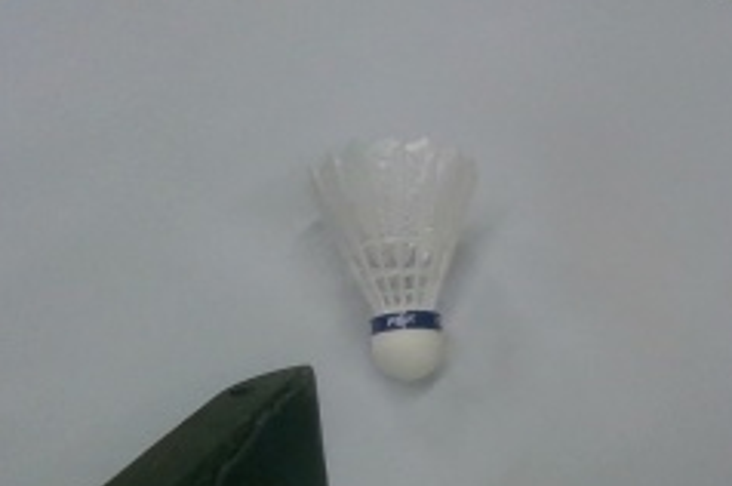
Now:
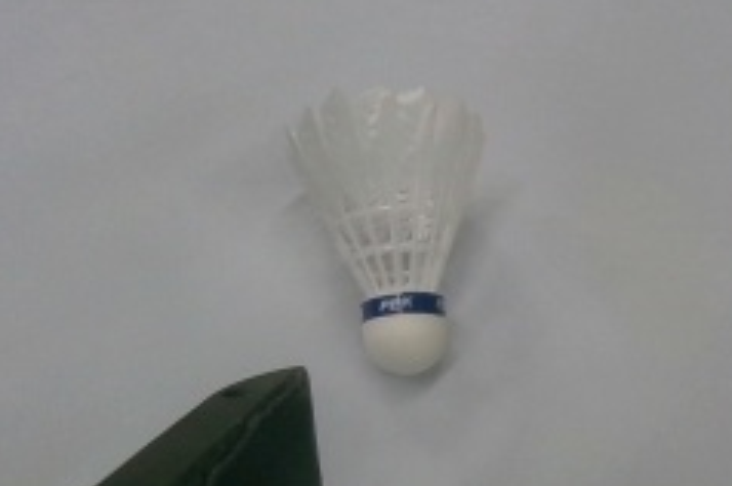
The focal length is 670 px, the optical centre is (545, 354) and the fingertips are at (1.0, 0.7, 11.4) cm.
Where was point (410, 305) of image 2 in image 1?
[412, 322]
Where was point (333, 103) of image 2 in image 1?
[351, 151]
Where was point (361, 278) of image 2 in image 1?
[370, 297]
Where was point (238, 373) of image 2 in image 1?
[250, 373]
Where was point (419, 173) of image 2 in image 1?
[423, 210]
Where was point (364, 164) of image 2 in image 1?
[376, 203]
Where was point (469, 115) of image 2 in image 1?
[465, 161]
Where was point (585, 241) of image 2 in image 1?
[565, 262]
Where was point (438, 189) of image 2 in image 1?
[438, 223]
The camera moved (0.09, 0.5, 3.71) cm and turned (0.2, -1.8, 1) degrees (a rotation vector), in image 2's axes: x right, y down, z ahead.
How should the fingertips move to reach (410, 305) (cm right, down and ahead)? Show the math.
In image 1: (412, 322)
Lens distortion: small
With the camera's turn undone = (412, 322) rotated by (-0.2, 1.8, -1) degrees = (433, 327)
Shift in x = 433 - 410 = 23 px
Pixels from centre = 433 - 545 = -112 px
Depth = (focal length * move right - pixels from centre * move ahead) / shift = (670 * 0.09 - (-112) * 3.71) / 23 = (60.3 - (-415.52)) / 23 = 475.82 / 23 = 20.7 cm
Right of the camera = (x - centre x) * depth / focal length = (410 - 545) * 20.7 / 670 = -4.2 cm
Down from the camera = (y - centre y) * depth / focal length = (305 - 354) * 20.7 / 670 = -1.5 cm
Offset = (right, down, depth) - fingertips = (-4.2, -1.5, 20.7) - (1.0, 0.7, 11.4) = (-5.2, -2.2, 9.3) cm
Would closing now pinch that exact spot? no
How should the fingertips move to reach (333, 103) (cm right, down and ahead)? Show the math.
In image 1: (351, 151)
Lens distortion: small
With the camera's turn undone = (351, 151) rotated by (-0.2, 1.8, -1) degrees = (370, 158)
Shift in y = 158 - 103 = 55 px
Pixels from centre = 158 - 354 = -196 px
Depth = (focal length * move down - pixels from centre * move ahead) / shift = (670 * 0.5 - (-196) * 3.71) / 55 = (335 - (-727.16)) / 55 = 1062.16 / 55 = 19.3 cm
Right of the camera = (x - centre x) * depth / focal length = (333 - 545) * 19.3 / 670 = -6.1 cm
Down from the camera = (y - centre y) * depth / focal length = (103 - 354) * 19.3 / 670 = -7.2 cm
Offset = (right, down, depth) - fingertips = (-6.1, -7.2, 19.3) - (1.0, 0.7, 11.4) = (-7.1, -7.9, 7.9) cm
Would closing now pinch that exact spot? no
